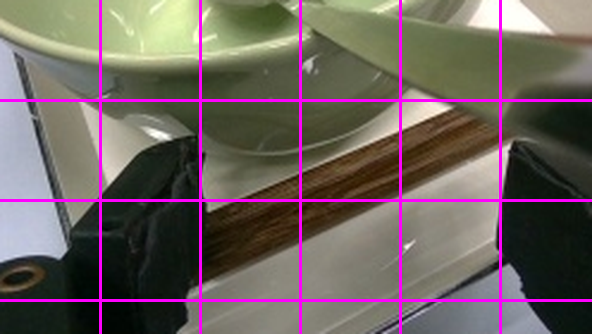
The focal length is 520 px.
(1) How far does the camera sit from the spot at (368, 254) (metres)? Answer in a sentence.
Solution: The distance from the camera to the spot at (368, 254) is 0.125m.
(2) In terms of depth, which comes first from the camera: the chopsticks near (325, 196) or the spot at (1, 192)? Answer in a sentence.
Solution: Of the chopsticks near (325, 196) and the spot at (1, 192), the lower depth value goes to the chopsticks near (325, 196).
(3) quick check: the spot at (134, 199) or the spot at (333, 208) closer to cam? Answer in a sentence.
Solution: Between the spot at (134, 199) and the spot at (333, 208), the lens is nearest to the spot at (134, 199).
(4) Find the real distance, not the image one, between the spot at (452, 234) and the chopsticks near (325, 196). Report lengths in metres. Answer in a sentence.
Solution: The distance separating the spot at (452, 234) and the chopsticks near (325, 196) is roughly 0.036m.
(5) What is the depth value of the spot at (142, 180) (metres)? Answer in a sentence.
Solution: The spot at (142, 180) has a depth from the camera of 0.079m.
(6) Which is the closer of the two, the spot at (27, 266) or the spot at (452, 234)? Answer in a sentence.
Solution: Of the two, the spot at (27, 266) and the spot at (452, 234), the one nearest the camera is the spot at (27, 266).
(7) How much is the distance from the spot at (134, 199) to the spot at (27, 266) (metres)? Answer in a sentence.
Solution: Between the spot at (134, 199) and the spot at (27, 266), the distance is 0.016m.
